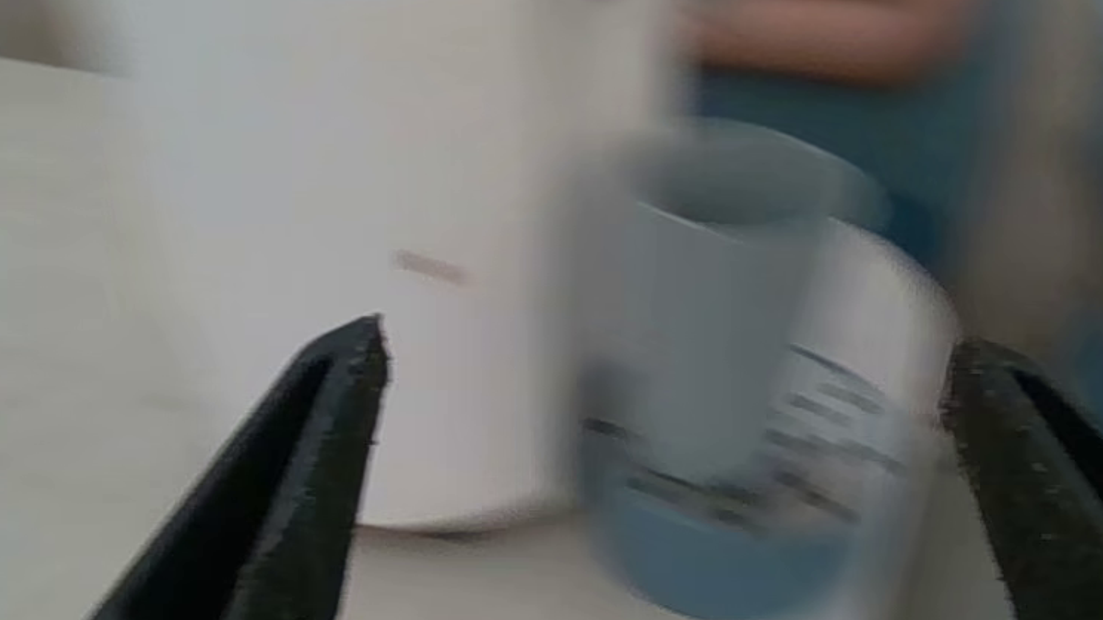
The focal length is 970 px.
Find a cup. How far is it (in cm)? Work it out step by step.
Location: (737, 187)
Endpoints: (636, 446), (773, 132)
Apparent size = √((773 − 636)² + (446 − 132)²) = 343 px
Physical size ≈ 12.1 cm
Depth = focal length × physical size ÷ apparent size = 970 × 12.1 ÷ 343 = 34.2 cm
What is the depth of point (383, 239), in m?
0.304
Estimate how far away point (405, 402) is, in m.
0.346
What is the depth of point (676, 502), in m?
0.349
